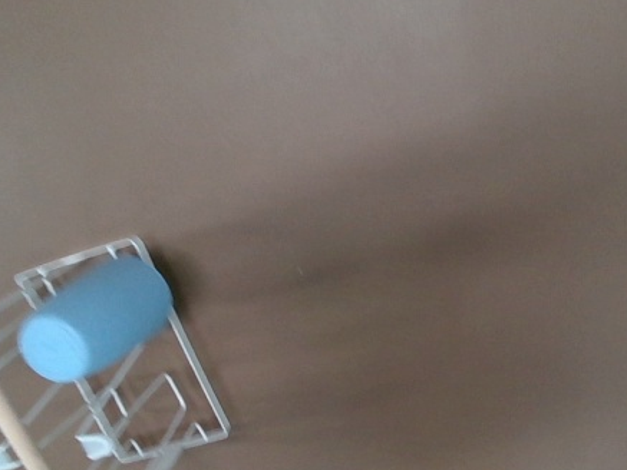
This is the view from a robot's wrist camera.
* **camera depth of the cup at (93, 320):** 16.9 inches
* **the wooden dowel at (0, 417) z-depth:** 15.9 inches
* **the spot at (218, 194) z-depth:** 20.1 inches
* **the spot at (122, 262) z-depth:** 20.4 inches
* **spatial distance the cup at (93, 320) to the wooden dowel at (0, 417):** 3.6 inches
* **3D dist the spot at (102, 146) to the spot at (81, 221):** 3.0 inches
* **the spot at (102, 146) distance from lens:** 20.2 inches
